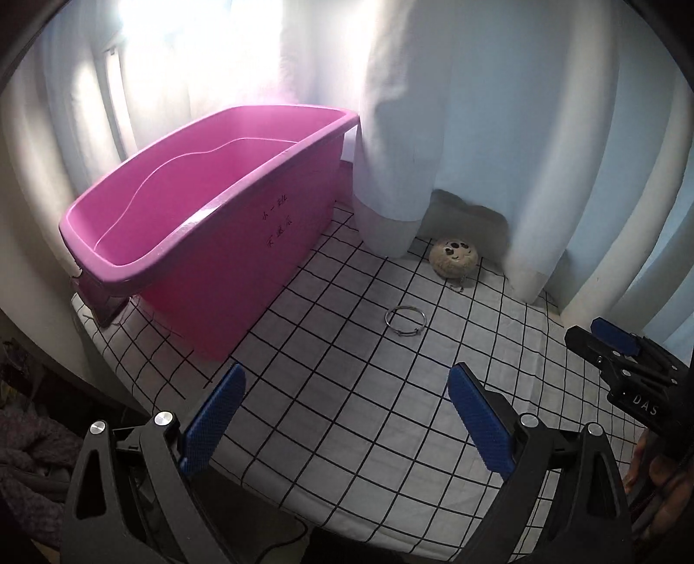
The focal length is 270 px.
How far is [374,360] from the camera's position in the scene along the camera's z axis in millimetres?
290

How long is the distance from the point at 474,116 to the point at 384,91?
0.140m

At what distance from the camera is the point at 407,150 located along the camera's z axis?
275 millimetres

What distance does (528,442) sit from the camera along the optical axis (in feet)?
0.177

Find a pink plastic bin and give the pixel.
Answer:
(208, 243)

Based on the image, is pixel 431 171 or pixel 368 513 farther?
pixel 431 171

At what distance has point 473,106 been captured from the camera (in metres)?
0.260

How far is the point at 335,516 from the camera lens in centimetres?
18.4

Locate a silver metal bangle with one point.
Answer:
(406, 320)

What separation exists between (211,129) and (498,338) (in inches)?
21.00

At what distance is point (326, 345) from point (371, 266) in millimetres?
136

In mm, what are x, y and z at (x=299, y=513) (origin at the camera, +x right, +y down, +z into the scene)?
(-46, 213, 186)

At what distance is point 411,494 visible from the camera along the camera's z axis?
7.85 inches

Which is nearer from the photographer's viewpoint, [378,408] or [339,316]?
[378,408]

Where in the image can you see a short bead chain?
(459, 288)

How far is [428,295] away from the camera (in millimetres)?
350

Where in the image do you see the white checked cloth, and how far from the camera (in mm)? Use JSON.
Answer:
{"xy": [347, 434], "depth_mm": 238}

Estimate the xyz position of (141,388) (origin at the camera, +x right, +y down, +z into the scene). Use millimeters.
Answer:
(-253, 121, 238)

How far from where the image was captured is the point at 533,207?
0.264m

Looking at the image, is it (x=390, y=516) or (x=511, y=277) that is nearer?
(x=390, y=516)
